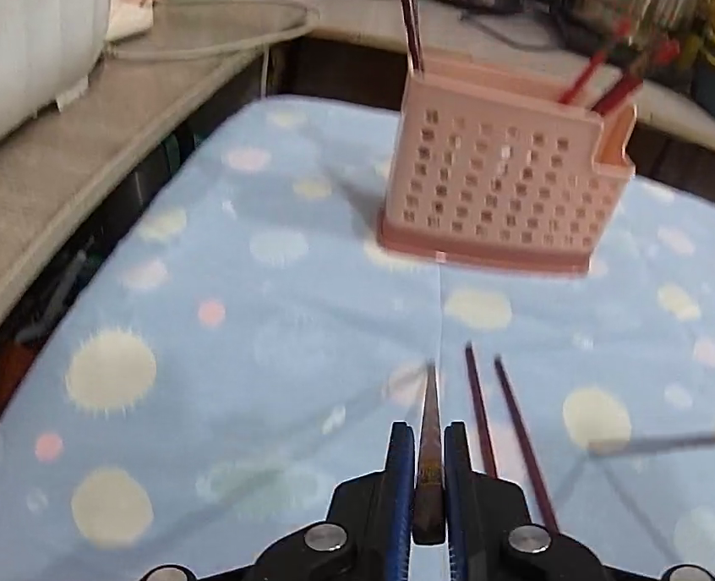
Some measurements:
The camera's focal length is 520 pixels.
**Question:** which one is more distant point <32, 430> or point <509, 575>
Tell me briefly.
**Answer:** Point <32, 430> lies farther out.

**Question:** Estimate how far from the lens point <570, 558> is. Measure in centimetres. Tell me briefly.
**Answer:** It's 6.4 centimeters away.

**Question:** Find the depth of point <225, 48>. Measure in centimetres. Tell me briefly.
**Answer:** Point <225, 48> sits about 52.1 centimeters away.

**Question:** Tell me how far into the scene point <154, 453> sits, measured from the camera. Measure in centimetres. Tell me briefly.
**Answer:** It's 26.6 centimeters away.

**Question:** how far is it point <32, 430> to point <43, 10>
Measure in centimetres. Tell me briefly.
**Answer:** approx 29.6 centimeters

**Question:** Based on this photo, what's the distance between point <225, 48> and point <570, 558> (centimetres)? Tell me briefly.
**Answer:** Close to 57.9 centimeters.

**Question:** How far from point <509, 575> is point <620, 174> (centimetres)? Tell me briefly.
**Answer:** Approximately 35.8 centimeters.

